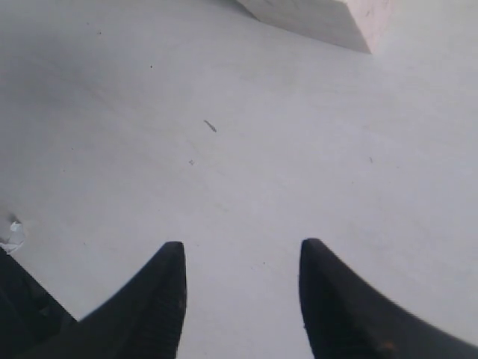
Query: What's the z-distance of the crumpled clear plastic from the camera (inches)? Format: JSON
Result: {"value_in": 15.2}
